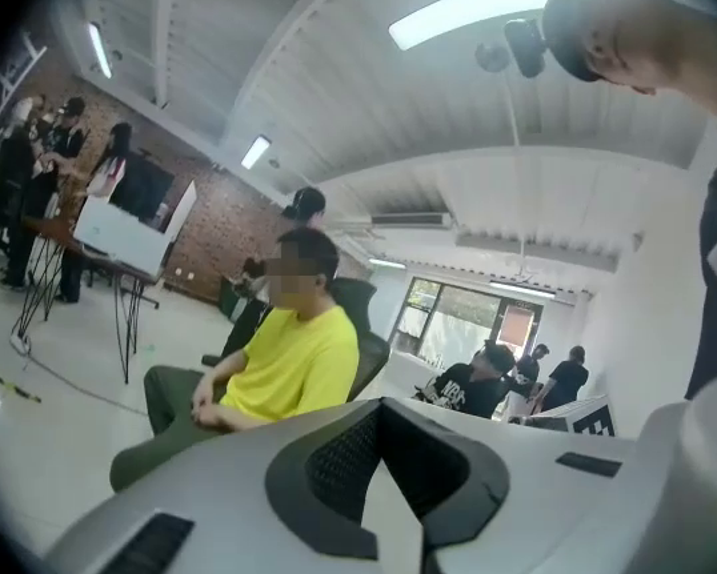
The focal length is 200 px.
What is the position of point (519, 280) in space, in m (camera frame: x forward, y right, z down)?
(3.554, 3.434, -0.176)

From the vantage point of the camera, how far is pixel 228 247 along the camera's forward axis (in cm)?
366.4

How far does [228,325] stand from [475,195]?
162.27 inches

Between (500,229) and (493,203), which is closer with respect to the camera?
(493,203)

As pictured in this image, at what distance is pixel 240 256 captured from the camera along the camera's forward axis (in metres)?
3.854

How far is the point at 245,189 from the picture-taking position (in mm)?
3633

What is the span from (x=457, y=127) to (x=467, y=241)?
1.972m

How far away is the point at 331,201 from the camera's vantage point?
13.479 feet

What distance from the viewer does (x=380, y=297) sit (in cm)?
568.9

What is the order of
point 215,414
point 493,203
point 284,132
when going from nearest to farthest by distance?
1. point 215,414
2. point 493,203
3. point 284,132

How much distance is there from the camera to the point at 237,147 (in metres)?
3.141

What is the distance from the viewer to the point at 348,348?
1.958 ft

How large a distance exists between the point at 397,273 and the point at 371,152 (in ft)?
12.318

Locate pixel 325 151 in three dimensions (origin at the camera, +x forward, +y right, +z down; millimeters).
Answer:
(2621, -505, -1948)

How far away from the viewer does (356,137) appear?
2168 millimetres

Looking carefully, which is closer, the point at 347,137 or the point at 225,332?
the point at 347,137

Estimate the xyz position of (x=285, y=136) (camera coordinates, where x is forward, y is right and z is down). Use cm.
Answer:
(256.8, -111.6, -221.3)

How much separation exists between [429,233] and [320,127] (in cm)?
217.6

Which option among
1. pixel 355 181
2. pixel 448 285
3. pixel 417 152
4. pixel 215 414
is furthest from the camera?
pixel 448 285

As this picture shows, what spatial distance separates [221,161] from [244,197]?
2.743 feet

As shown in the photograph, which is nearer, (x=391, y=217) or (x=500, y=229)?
(x=500, y=229)

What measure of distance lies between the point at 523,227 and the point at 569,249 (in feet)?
2.830

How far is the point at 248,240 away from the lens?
12.761 ft
